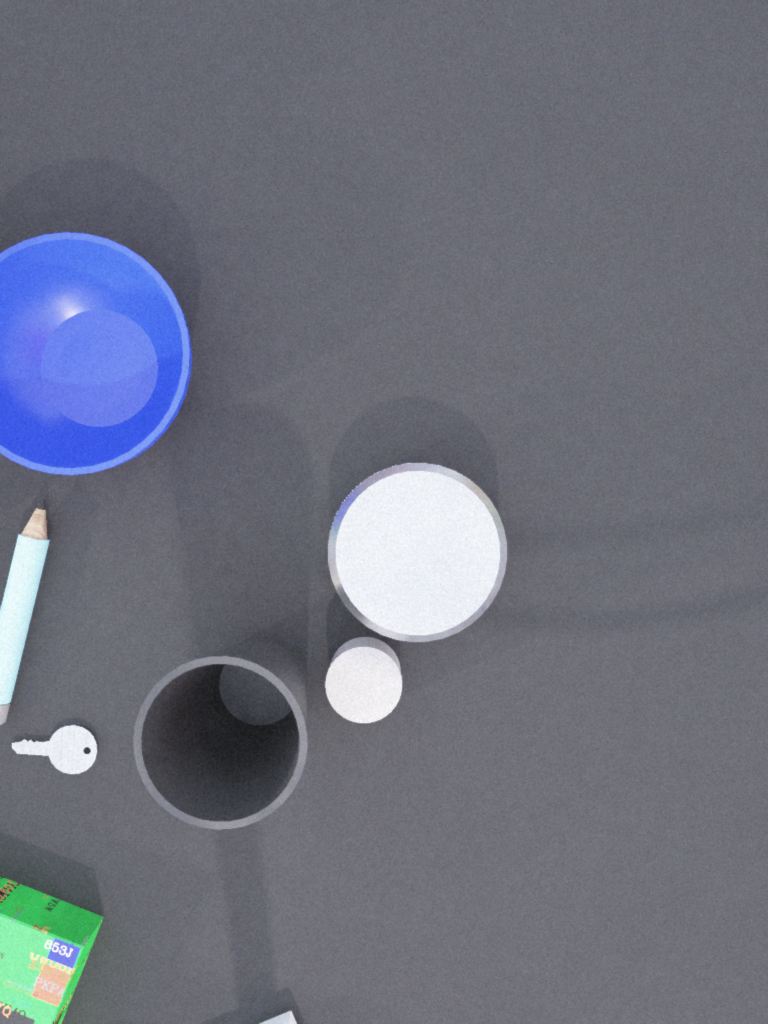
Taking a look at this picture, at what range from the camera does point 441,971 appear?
0.399 m

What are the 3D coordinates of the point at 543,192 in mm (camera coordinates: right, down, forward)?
(81, -163, 394)

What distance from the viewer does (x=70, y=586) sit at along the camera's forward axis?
1.301 feet

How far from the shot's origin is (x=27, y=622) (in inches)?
15.30

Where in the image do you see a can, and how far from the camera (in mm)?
(417, 552), 361 mm

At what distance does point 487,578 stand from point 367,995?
0.753 feet

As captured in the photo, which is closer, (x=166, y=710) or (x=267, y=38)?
(x=166, y=710)

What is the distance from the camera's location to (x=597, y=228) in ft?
1.293

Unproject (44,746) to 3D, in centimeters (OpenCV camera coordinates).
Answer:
(-17.4, 12.0, 39.5)

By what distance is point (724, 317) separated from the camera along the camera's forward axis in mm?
395

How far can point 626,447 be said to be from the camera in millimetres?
396

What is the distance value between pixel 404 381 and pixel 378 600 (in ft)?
0.374

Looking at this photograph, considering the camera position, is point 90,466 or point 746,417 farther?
point 746,417

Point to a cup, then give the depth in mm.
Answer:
[225,734], 372 mm

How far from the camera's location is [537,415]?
0.395 meters

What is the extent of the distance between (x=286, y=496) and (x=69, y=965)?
0.249m

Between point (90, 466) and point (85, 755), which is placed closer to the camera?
point (90, 466)

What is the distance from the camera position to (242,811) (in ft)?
1.001

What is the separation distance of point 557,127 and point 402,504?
211 mm
